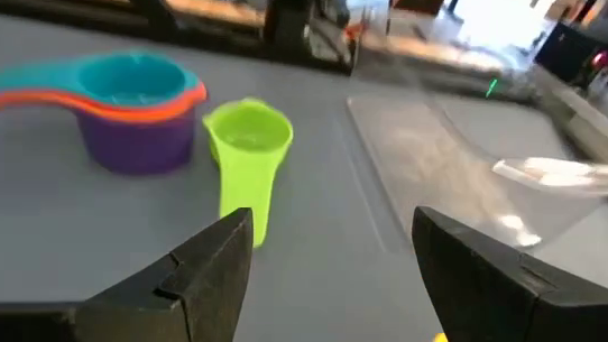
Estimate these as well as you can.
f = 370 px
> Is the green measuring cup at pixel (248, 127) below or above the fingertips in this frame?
Above
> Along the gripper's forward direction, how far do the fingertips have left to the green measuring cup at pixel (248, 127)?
8.0 inches
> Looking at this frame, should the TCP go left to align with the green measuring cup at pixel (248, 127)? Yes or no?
Yes
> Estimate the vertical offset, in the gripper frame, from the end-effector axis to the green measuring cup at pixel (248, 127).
Down: 0.8 inches
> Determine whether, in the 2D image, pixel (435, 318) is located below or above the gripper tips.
Below
